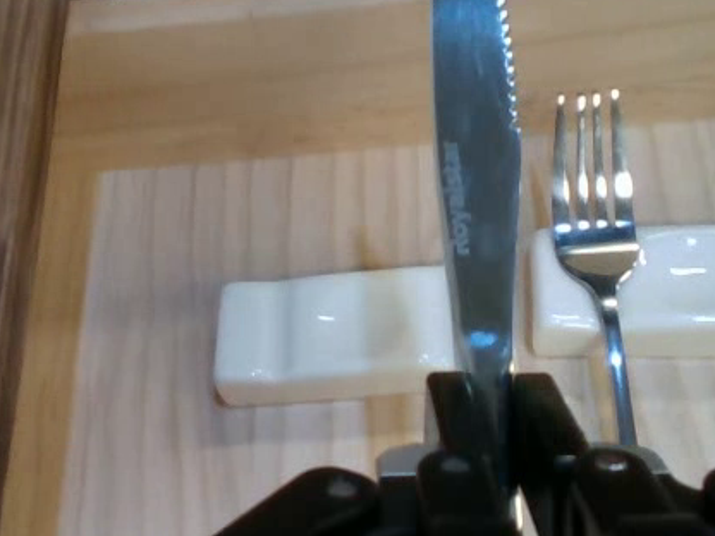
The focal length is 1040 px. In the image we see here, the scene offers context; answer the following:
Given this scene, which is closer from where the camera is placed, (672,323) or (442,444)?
(442,444)

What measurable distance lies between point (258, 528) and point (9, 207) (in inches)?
7.91

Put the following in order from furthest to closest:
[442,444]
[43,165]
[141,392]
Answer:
[141,392], [43,165], [442,444]

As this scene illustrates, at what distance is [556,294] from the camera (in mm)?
359

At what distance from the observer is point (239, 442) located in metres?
0.374

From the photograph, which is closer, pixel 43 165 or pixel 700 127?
pixel 43 165

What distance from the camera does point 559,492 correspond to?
14.7cm

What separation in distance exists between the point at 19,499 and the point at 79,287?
0.277ft

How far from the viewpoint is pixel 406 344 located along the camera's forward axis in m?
0.360

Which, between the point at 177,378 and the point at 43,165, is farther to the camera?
the point at 177,378

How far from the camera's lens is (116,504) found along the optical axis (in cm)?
37.1

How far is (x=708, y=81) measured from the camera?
1.235ft

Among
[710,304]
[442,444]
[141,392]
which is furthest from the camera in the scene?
[141,392]

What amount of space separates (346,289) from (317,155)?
0.231ft

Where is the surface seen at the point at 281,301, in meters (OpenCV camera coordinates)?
(-0.028, 0.012, 0.376)

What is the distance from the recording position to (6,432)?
0.279 metres

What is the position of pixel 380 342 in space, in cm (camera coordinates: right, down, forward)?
(0.8, 2.6, 36.2)

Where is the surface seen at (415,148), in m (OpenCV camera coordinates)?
(0.023, -0.048, 0.414)

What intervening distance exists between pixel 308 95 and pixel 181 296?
0.093m

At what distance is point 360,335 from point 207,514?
0.083 metres

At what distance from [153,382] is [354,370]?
0.081 meters

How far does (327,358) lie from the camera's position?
0.363 meters

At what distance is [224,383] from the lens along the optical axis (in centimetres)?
36.5
